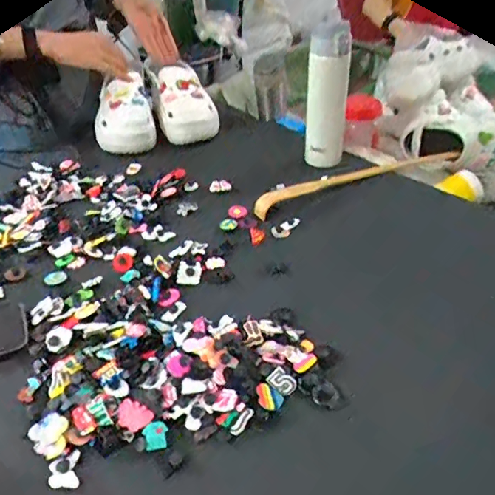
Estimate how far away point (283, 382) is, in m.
0.447
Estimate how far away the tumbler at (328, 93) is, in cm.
79.0
